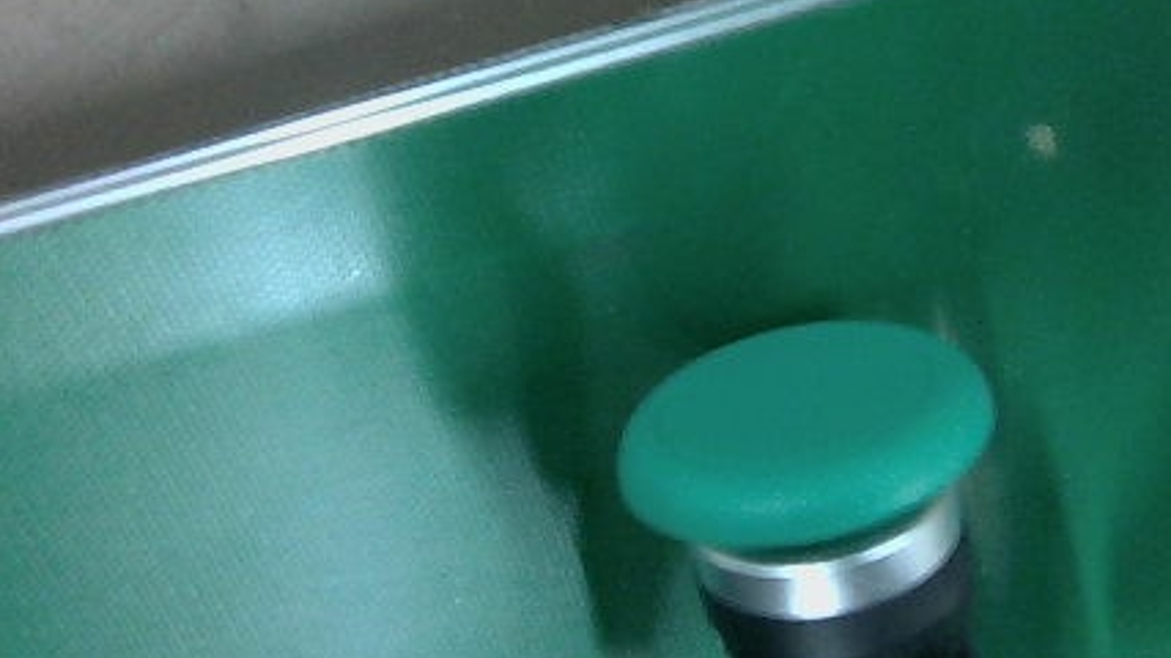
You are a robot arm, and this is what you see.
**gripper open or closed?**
can't tell, no jaws clearly visible

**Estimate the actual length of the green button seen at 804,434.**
~4.4 cm

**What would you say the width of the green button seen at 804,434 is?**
~2.7 cm

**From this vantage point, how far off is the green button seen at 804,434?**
~14.6 cm

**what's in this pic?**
A close-up of a rounded green cap with a silver collar on a dark base, in front of a shiny green surface with a metallic strip along its upper edge.

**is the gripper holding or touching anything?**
I can't tell, since no gripper fingers are clearly visible in the shot.

